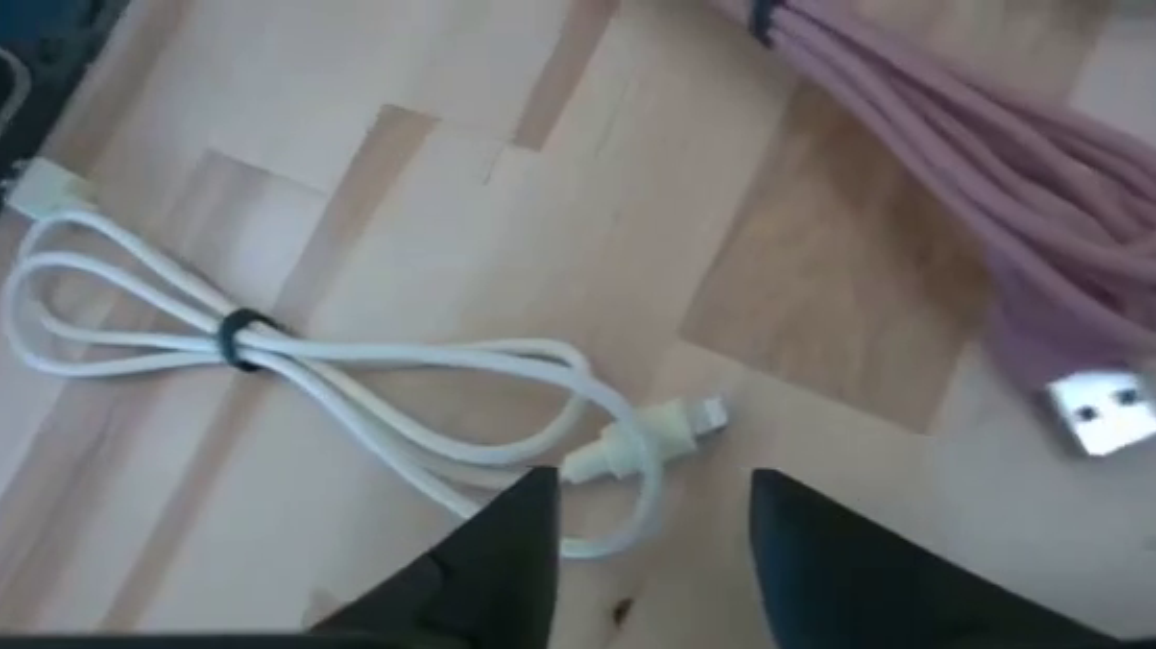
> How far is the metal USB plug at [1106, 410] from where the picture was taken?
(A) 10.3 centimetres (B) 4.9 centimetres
A
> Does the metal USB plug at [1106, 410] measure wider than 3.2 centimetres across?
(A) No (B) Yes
A
